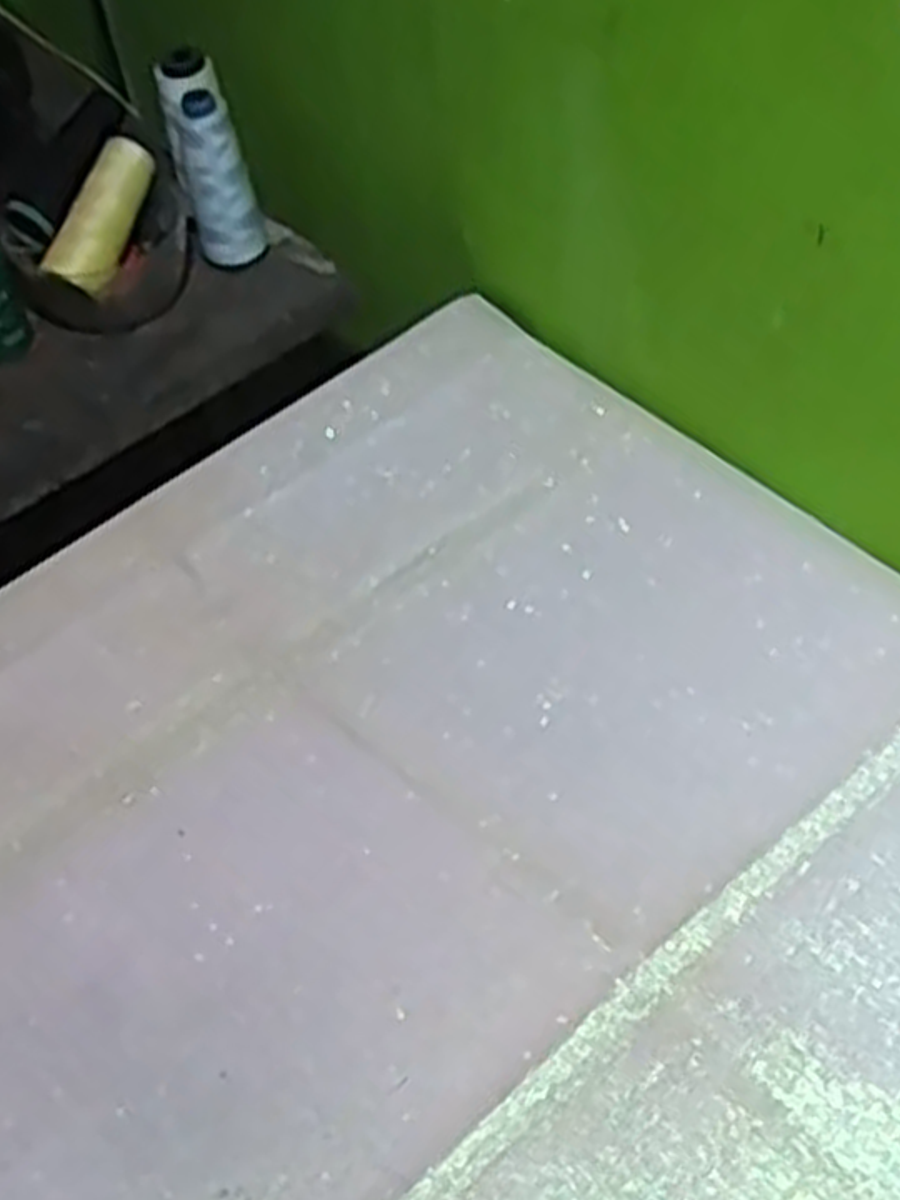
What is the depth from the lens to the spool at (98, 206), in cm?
89.3
